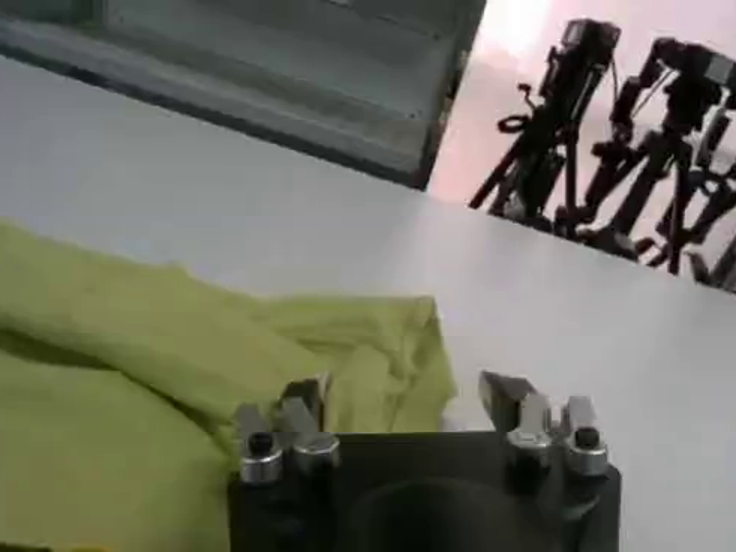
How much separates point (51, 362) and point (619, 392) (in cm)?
30.2

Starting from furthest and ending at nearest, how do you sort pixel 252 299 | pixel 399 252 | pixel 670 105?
pixel 670 105, pixel 399 252, pixel 252 299

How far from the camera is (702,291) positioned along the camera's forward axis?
0.53 meters

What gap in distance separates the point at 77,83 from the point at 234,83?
1.913ft

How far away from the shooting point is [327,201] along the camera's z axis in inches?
17.79

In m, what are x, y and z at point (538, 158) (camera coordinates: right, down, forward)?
(0.352, -0.241, 1.005)

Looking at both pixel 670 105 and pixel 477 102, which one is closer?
pixel 670 105

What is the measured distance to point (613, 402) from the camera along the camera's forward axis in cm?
28.6

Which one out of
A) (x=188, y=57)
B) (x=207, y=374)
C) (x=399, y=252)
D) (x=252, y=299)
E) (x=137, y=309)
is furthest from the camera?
(x=188, y=57)

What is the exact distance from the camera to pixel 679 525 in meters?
0.21

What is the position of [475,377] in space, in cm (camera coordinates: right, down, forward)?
(6.0, 5.6, 27.3)

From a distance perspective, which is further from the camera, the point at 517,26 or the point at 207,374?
the point at 517,26

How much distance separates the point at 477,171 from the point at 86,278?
1207 millimetres

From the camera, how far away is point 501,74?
1.24 m

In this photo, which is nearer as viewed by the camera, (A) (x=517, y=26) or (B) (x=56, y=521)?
(B) (x=56, y=521)

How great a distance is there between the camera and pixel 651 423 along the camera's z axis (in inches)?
10.92

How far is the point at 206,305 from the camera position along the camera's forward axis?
0.26 metres

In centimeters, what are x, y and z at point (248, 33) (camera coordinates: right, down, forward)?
(-30.2, -61.2, 128.1)

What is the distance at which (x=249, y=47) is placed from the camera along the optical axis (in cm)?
129.4

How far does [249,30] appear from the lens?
1278mm

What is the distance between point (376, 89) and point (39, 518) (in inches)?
49.78

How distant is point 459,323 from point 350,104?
102.2 cm

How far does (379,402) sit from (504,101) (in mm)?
1195
